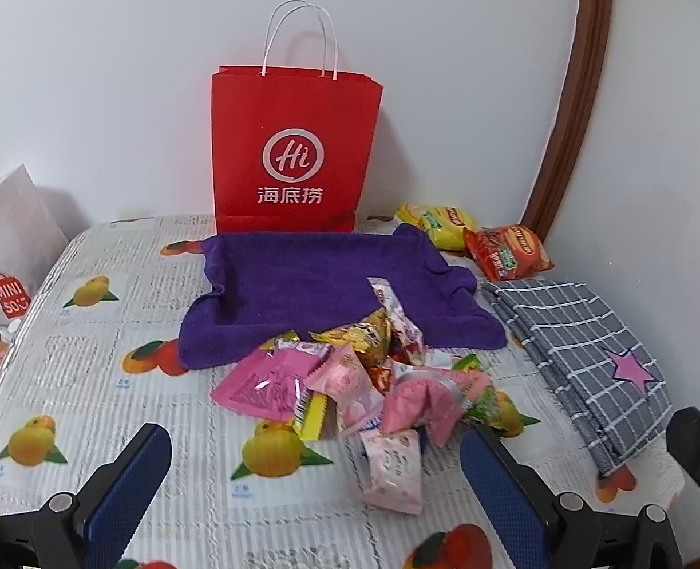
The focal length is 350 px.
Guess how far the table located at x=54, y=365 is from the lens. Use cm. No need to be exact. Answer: It's 28 centimetres away.
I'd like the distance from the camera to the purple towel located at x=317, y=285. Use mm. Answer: 475 millimetres or so.
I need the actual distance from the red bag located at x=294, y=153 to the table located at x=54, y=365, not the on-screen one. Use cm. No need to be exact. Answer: Best guess: 41 centimetres.
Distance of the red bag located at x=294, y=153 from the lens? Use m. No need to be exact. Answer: Its depth is about 0.46 metres.
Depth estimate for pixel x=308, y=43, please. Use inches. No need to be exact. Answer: 19 inches or so.
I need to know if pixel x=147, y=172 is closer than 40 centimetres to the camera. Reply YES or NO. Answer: NO
